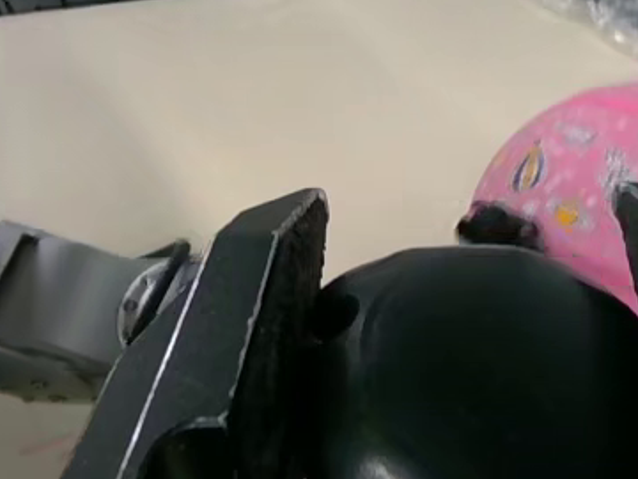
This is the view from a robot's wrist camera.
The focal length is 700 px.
Operator: Estimate the extra distance from the camera to point x=580, y=0 compared with point x=381, y=419. Roughly is fine.
Robot: 64 cm
Operator: What's the depth to point x=305, y=252? Roughly is fine.
Robot: 9 cm
Operator: distance camera point x=530, y=460
Roughly is fine.
Robot: 6 cm
Operator: What's the straight distance from point x=305, y=252 over to point x=452, y=307? Roughly is fine.
Robot: 2 cm
Operator: Find the distance between point x=452, y=307 and the camera. Roughly is fine.
Robot: 8 cm
